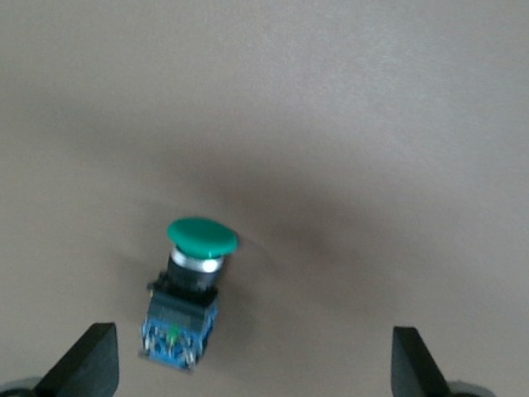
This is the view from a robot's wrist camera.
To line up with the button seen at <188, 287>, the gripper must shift left.
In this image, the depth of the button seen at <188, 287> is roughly 25.0 cm.
